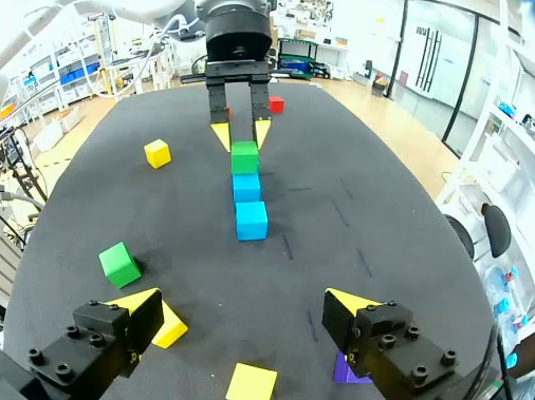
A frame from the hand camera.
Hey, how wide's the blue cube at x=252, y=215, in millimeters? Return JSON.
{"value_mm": 30}

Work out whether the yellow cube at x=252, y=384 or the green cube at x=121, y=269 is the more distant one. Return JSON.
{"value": "green cube"}

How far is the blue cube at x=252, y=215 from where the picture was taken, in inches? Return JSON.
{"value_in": 8.9}

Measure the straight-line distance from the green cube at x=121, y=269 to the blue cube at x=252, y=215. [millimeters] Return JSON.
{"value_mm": 140}

